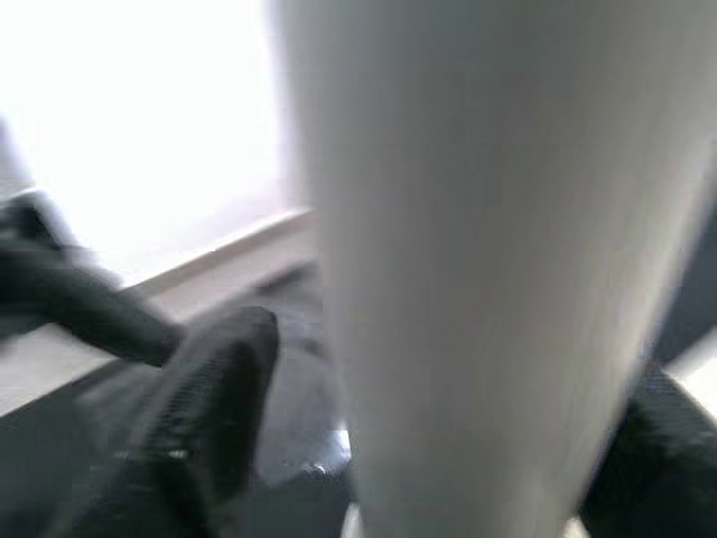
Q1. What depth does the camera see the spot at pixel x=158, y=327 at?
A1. 161mm, roughly.

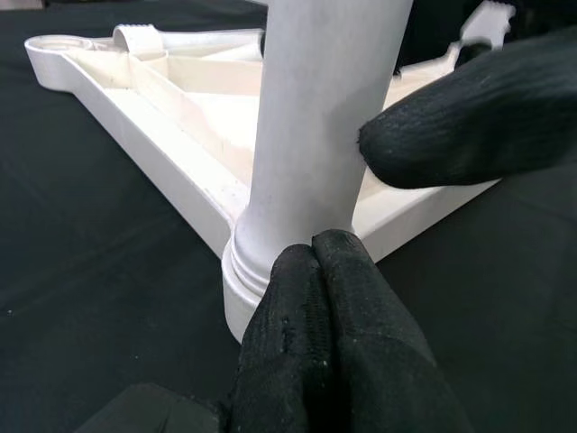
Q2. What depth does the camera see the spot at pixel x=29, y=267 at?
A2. 199mm, roughly.

